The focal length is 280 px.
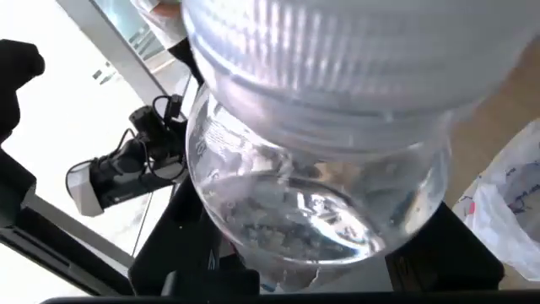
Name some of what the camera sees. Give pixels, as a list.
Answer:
- bottle (321, 169)

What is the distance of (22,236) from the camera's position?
32.5 cm

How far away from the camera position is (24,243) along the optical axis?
331 mm
